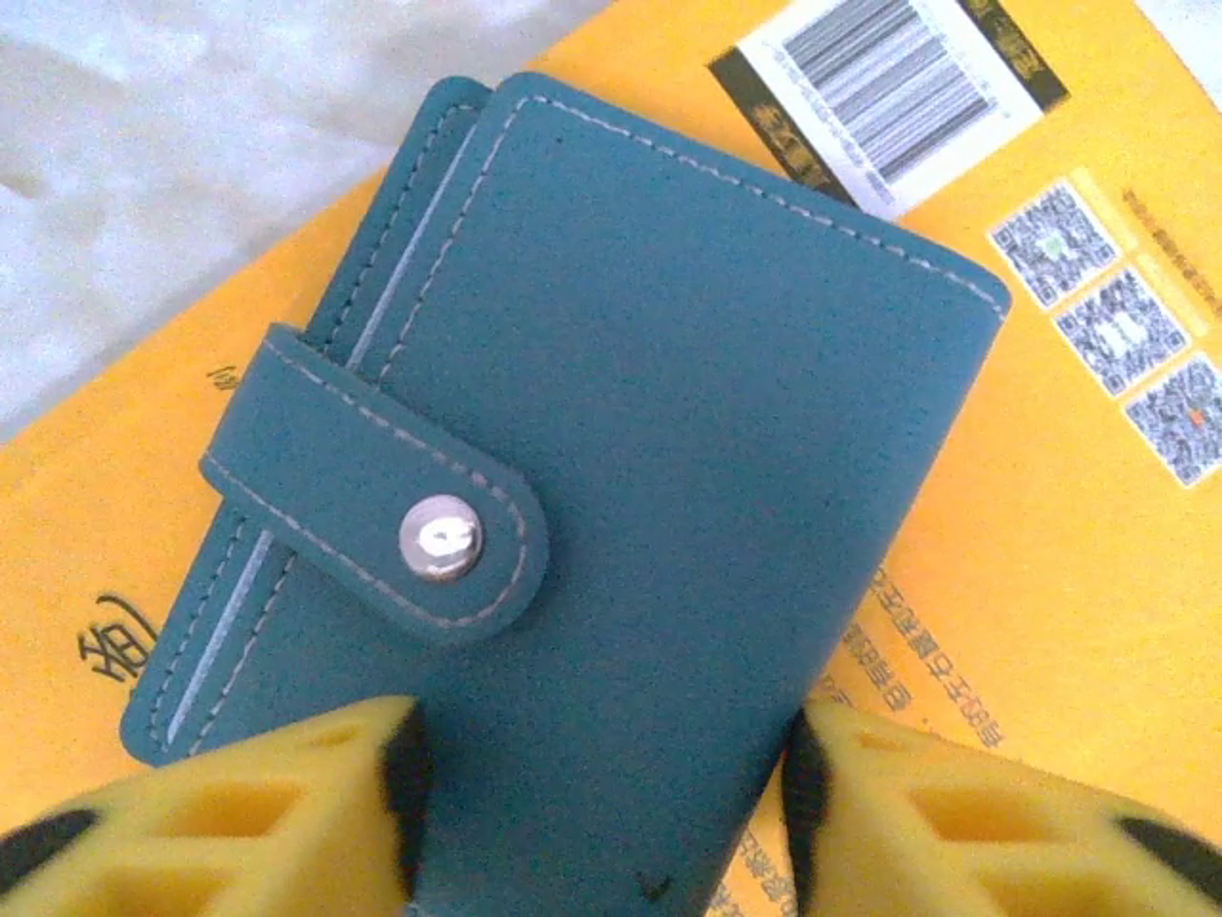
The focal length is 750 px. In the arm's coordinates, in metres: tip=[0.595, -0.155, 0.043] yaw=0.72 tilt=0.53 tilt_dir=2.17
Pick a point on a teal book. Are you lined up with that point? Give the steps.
Teal book: pixel (632, 421)
Going straight down, the gripper lands at: (619, 736)
Error right in the image ~ 0.002 m
Error up in the image ~ 0.038 m
Image right, in the arm's axes = (cos(yaw), sin(yaw)) = (cos(0.72), sin(0.72)) = (0.752, 0.659)
Image up, in the arm's axes = (-sin(yaw), cos(yaw)) = (-0.659, 0.752)
Move = error right * image right + error up * image up = 0.002 * (0.752, 0.659) + 0.038 * (-0.659, 0.752) = (-0.024, 0.030) m
Goal = tip + move = (0.595, -0.155) + (-0.024, 0.030) = (0.571, -0.125) m
Length of the move = sqrt((-0.024)**2 + 0.030**2) = 0.038 m
Lined up (within 0.02 m)? 0.038 >= 0.02, so no
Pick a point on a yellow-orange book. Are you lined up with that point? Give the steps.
Yellow-orange book: pixel (1072, 633)
Going straight down, the gripper lands at: (619, 736)
Error right in the image ~ 0.066 m
Error up in the image ~ 0.010 m
Image right, in the arm's axes = (cos(yaw), sin(yaw)) = (cos(0.72), sin(0.72)) = (0.752, 0.659)
Image up, in the arm's axes = (-sin(yaw), cos(yaw)) = (-0.659, 0.752)
Move = error right * image right + error up * image up = 0.066 * (0.752, 0.659) + 0.010 * (-0.659, 0.752) = (0.043, 0.051) m
Goal = tip + move = (0.595, -0.155) + (0.043, 0.051) = (0.638, -0.104) m
Length of the move = sqrt(0.043**2 + 0.051**2) = 0.067 m
Lined up (within 0.02 m)? 0.067 >= 0.02, so no
